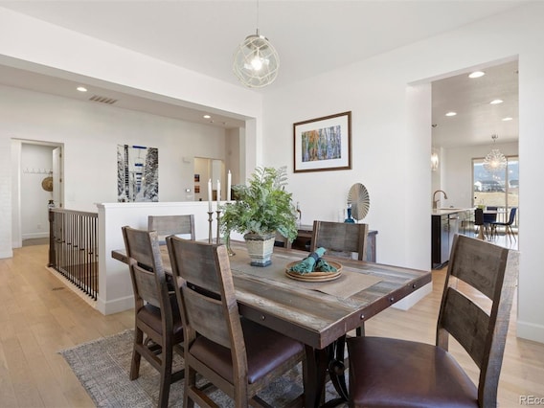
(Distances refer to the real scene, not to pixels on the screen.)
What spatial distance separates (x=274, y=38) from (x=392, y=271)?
241 cm

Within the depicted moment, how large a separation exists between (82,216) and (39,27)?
195 cm

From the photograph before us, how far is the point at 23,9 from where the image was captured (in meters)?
2.45

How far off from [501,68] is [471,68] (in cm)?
145

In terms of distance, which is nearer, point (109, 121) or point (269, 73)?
point (269, 73)

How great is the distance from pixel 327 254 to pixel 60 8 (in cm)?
281

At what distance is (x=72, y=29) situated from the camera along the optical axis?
8.99 feet

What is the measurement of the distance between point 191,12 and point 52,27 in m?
1.22

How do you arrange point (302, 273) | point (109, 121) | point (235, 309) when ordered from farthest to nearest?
point (109, 121) > point (302, 273) > point (235, 309)

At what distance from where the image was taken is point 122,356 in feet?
7.19

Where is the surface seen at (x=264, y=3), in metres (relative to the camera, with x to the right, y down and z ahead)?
(-0.05, -1.55, 2.38)

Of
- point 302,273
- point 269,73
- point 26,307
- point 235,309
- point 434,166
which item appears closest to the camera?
point 235,309

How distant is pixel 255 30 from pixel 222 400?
287 cm

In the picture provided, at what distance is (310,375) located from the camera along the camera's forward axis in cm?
140

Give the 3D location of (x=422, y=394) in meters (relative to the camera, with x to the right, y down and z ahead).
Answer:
(0.50, 0.64, 1.03)

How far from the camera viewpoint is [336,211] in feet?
12.0

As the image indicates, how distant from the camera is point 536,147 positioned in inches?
92.5

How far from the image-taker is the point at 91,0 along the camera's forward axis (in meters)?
2.37

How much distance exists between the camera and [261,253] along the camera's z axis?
67.5 inches

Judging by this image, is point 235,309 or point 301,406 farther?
point 301,406

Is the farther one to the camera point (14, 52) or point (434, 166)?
point (434, 166)

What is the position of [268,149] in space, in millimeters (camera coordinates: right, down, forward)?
(-46, -770, 4399)

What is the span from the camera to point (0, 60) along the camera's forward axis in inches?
99.0
